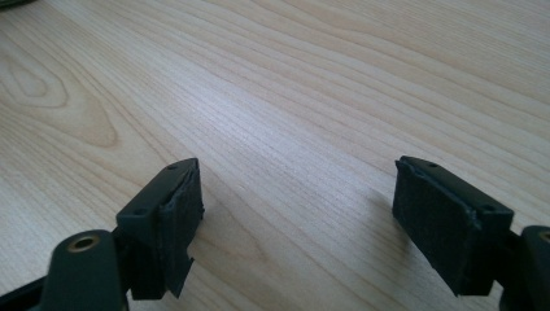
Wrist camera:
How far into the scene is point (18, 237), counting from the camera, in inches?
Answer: 4.0
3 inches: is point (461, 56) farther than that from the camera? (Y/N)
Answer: Y
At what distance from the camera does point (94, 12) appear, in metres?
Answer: 0.168
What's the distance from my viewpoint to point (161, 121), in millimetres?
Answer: 130
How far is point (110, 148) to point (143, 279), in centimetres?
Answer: 7.8
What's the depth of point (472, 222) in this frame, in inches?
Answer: 2.4
